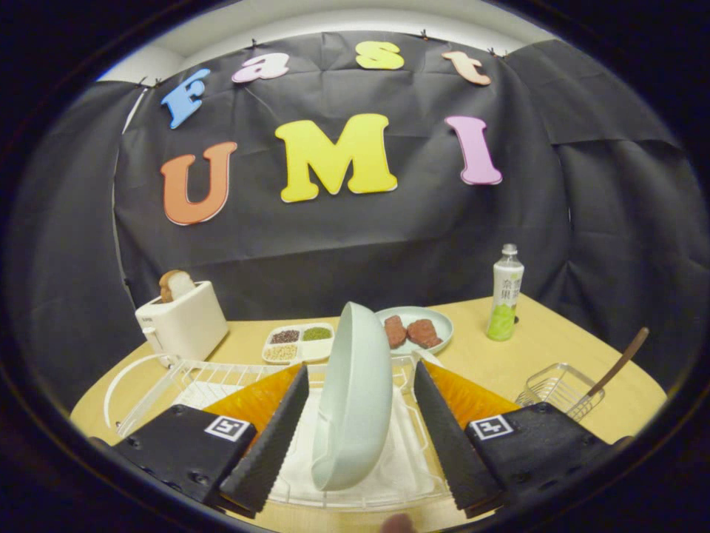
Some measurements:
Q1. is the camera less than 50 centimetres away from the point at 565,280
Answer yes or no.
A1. no

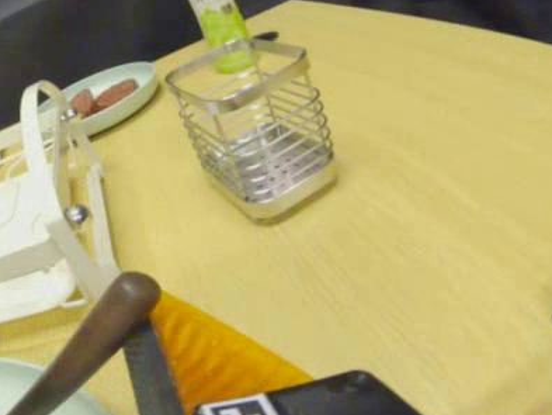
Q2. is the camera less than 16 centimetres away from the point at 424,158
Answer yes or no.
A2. no

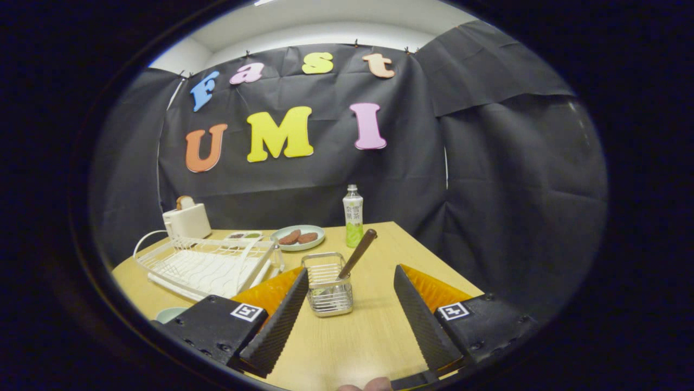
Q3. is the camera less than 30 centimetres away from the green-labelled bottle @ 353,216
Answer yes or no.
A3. no

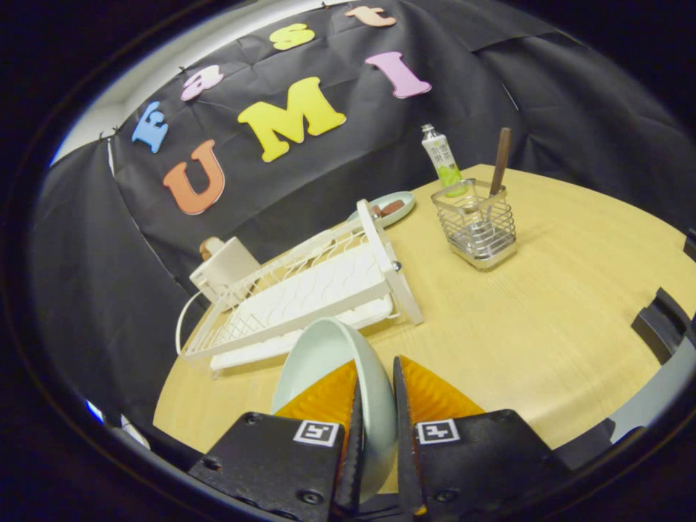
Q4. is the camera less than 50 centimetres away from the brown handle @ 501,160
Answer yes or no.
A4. yes

